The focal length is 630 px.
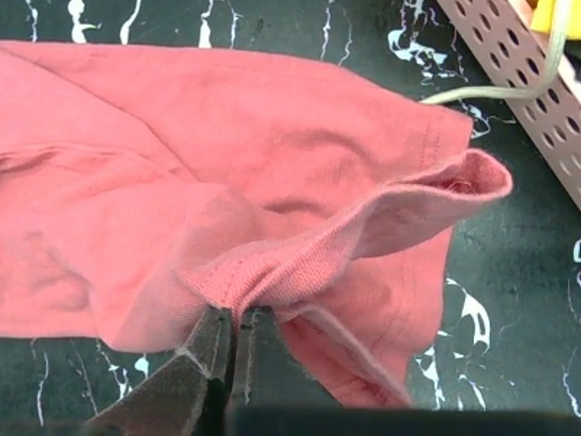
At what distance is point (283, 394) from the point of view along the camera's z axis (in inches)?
3.44

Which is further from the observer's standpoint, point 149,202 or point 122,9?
point 122,9

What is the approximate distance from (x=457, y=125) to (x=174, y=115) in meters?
0.139

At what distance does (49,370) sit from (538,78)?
0.268m

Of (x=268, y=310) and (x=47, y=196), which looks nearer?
(x=268, y=310)

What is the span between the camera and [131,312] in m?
0.270

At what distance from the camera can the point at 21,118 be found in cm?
31.2

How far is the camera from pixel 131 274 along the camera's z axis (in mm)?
275

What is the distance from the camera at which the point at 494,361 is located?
30.9cm

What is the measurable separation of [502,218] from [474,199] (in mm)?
180

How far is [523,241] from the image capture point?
31.4 cm

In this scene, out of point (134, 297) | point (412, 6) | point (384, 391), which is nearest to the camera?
point (384, 391)

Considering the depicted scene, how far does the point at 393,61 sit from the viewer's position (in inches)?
12.83

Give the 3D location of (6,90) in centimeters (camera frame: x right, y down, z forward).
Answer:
(-14.4, -6.4, 31.5)

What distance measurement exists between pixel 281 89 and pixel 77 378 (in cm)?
18.0

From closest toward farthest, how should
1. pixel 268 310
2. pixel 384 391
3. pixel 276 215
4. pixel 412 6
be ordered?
1. pixel 268 310
2. pixel 384 391
3. pixel 276 215
4. pixel 412 6

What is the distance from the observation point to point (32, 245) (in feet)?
0.966

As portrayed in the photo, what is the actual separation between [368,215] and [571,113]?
0.476ft

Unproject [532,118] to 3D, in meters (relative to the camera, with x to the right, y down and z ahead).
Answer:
(0.113, -0.046, 0.299)

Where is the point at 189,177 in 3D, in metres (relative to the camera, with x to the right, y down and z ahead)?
(-0.050, -0.020, 0.307)

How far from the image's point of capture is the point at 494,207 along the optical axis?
31.6 cm

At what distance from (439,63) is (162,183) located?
0.152 m

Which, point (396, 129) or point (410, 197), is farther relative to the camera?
point (396, 129)
